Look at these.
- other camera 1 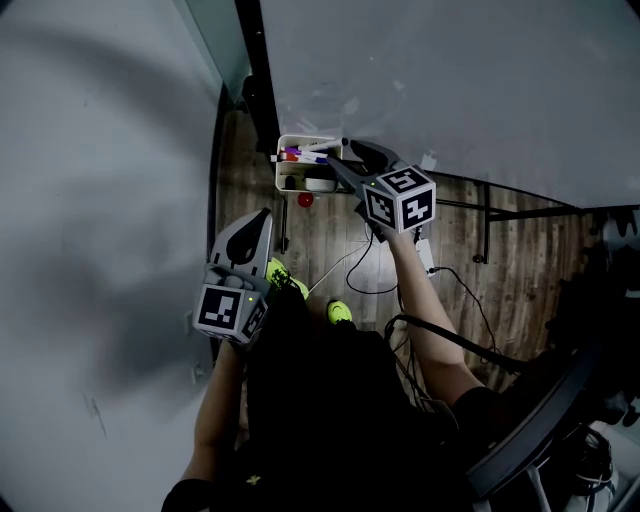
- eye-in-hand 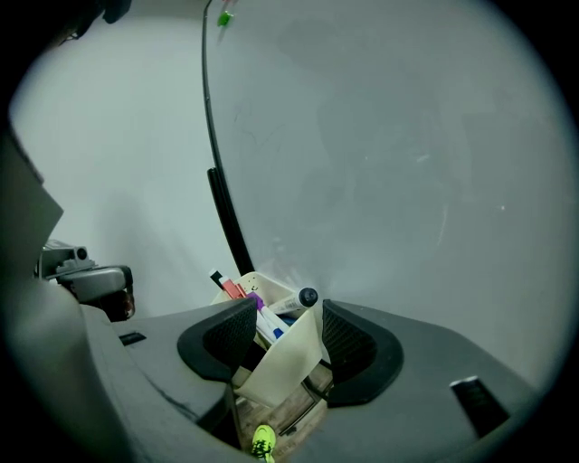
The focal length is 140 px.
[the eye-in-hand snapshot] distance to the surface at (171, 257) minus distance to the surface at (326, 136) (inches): 15
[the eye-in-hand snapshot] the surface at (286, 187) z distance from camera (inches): 4
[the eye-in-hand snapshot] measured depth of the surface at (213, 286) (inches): 22
